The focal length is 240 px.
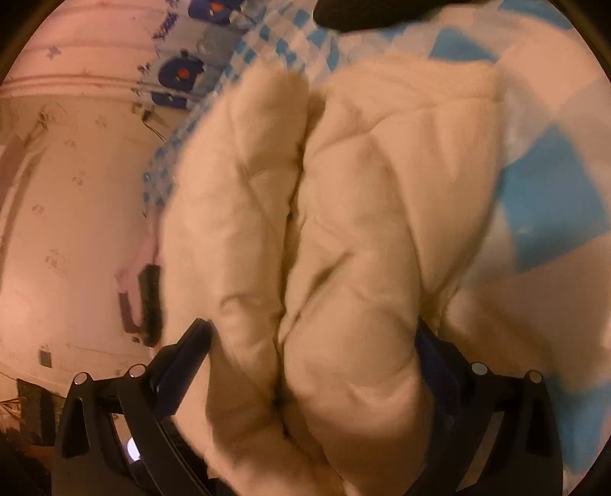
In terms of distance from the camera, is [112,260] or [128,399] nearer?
[128,399]

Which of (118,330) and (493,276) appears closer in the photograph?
(493,276)

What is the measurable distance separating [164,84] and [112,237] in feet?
2.830

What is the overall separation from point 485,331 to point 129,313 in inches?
48.42

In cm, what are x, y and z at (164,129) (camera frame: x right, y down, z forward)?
(-88.0, -79.2, 111.5)

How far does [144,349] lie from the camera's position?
0.962m

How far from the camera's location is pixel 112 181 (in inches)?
40.67

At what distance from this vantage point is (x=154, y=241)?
83.1 centimetres

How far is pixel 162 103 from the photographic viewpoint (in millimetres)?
829

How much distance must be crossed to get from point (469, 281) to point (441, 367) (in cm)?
6.4

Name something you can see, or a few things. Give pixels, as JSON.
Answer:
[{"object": "jacket", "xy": [344, 229]}, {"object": "wall", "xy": [69, 214]}]

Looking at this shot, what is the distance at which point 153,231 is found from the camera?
0.839 metres

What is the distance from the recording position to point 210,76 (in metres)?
0.825

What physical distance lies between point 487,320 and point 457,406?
0.069m

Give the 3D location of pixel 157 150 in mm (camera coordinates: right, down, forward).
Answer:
(-793, -568, 984)

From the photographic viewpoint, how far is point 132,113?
3.174ft

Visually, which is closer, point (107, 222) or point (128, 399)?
point (128, 399)

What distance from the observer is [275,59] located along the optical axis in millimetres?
500
